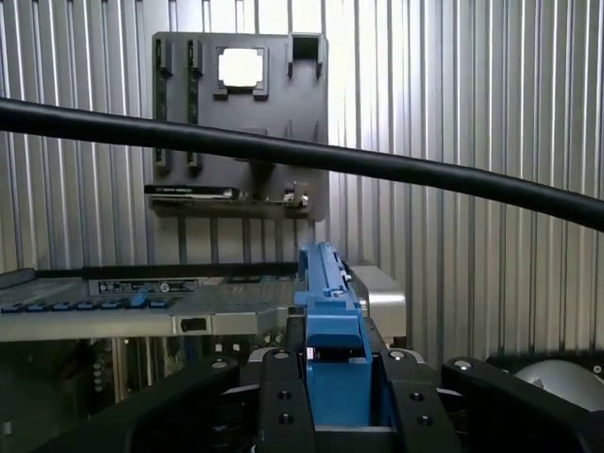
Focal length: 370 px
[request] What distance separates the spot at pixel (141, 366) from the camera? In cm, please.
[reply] 44.2cm.
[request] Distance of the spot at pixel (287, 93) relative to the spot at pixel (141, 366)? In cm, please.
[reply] 36.8cm.
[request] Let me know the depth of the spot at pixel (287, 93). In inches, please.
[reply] 17.1in.
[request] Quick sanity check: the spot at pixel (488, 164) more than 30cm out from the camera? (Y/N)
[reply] Y.
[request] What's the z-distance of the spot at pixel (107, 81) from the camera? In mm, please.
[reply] 436mm.
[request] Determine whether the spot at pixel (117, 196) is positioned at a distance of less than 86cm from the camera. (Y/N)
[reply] Y.
